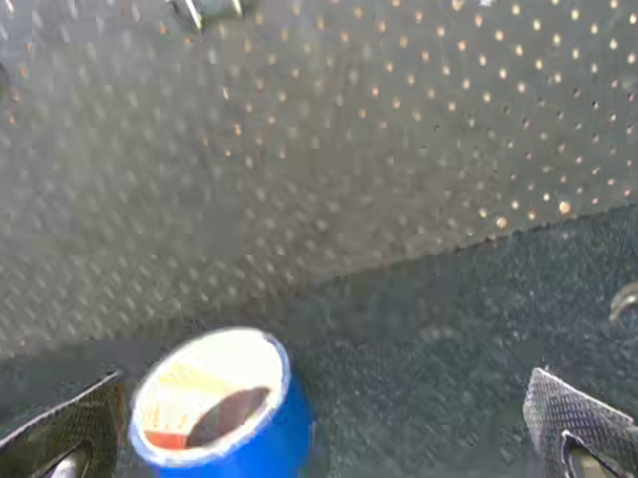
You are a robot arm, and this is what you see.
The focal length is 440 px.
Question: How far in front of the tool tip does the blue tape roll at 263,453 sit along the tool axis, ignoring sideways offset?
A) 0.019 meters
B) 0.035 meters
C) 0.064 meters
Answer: C

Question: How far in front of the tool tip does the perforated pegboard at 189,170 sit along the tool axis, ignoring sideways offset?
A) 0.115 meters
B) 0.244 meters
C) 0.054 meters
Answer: B

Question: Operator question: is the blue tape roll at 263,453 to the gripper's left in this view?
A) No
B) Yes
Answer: B

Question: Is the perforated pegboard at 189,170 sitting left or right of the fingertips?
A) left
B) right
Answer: A

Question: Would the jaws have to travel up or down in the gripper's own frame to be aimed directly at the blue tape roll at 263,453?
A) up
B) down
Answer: B

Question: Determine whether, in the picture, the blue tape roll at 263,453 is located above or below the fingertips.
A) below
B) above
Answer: A

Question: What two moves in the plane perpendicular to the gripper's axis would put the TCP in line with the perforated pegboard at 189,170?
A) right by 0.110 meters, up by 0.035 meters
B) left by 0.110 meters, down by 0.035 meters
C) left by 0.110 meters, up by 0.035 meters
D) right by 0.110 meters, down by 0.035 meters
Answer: B

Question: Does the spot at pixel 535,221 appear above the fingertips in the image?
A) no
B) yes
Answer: B

